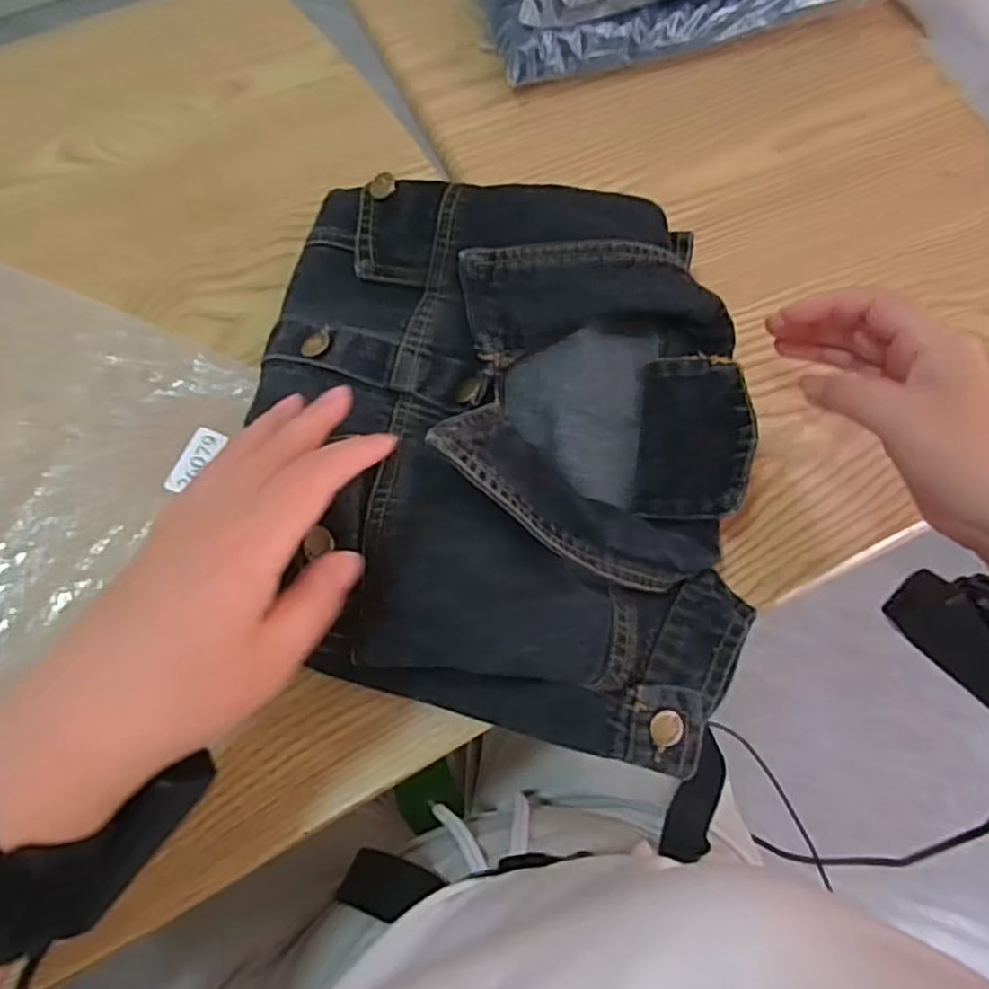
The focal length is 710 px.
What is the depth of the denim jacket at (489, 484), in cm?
36.1
